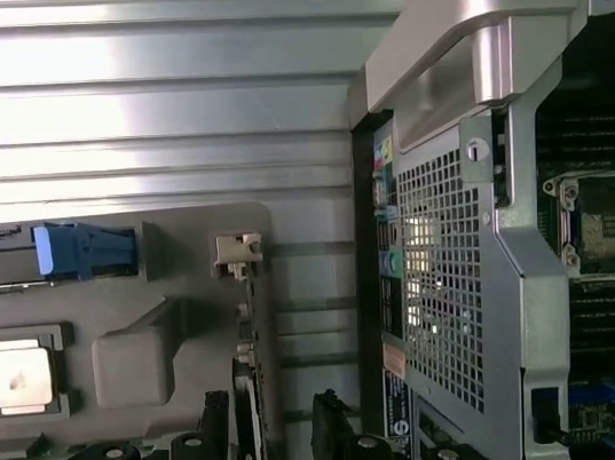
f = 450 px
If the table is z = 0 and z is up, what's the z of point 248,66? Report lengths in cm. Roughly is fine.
0 cm

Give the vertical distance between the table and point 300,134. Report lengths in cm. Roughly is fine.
0 cm

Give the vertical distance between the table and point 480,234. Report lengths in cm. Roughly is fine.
14 cm

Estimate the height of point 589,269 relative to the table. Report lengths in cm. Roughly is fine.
2 cm

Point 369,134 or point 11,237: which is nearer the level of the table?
point 369,134

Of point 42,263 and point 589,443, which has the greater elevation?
point 42,263

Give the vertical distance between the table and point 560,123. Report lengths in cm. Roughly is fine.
2 cm

